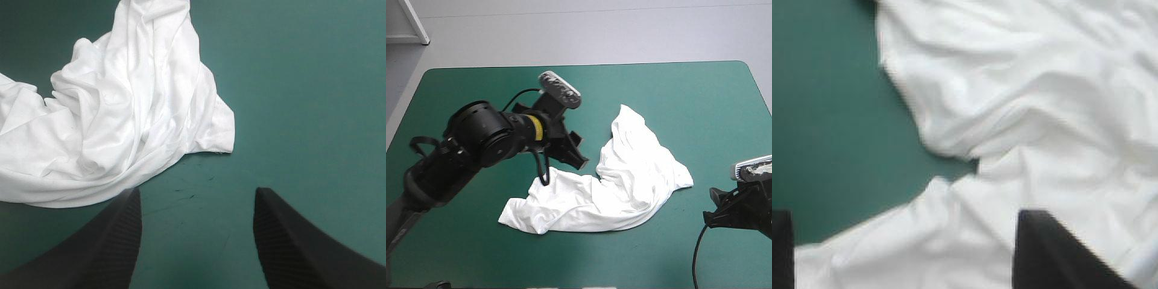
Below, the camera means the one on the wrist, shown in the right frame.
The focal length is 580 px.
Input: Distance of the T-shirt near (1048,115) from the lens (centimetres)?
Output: 42cm
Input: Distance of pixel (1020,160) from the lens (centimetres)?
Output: 42cm
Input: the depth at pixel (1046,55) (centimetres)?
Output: 43cm
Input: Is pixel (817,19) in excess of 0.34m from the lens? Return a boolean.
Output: True
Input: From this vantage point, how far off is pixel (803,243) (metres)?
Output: 0.41m
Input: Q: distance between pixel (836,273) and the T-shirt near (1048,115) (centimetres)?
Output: 18cm
